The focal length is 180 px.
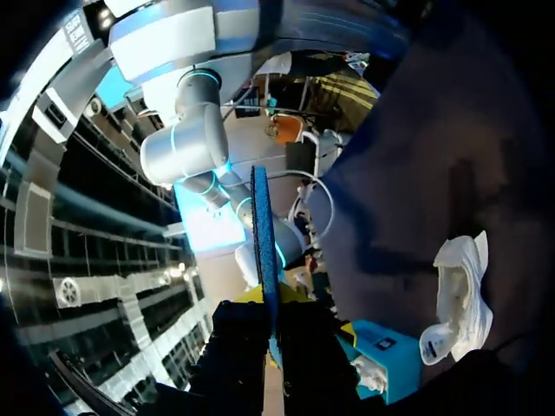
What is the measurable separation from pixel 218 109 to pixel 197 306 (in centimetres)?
757.0

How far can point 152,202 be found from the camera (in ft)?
18.576

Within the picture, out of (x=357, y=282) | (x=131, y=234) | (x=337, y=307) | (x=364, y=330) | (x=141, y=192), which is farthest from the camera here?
(x=141, y=192)

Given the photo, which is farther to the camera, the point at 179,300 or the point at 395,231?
the point at 179,300

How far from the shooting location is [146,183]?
548.1 cm

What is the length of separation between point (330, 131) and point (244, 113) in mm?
1399

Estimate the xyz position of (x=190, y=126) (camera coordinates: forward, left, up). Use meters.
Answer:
(0.291, 0.161, 0.162)

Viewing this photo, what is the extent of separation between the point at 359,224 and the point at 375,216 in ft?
0.309

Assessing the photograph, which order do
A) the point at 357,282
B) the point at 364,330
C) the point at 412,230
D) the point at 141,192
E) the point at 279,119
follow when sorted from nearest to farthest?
1. the point at 412,230
2. the point at 364,330
3. the point at 357,282
4. the point at 279,119
5. the point at 141,192

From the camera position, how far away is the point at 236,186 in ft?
2.006

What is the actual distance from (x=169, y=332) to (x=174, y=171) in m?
6.211

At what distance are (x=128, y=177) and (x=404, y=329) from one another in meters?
6.820

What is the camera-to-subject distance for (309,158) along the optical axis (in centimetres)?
152.0

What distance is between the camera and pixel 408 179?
1.097 feet

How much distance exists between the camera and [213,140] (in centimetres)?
30.4

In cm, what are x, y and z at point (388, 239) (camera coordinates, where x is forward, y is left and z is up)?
(43.9, -31.5, -7.6)

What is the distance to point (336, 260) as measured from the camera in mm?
824

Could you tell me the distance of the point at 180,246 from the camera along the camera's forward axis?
6.577 metres

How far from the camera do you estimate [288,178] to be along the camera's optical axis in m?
2.251

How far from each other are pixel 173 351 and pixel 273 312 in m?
6.491

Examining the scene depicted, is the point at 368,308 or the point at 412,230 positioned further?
the point at 368,308

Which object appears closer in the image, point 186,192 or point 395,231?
point 395,231

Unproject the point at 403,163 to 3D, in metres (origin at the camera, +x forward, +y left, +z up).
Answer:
(0.335, -0.291, 0.112)
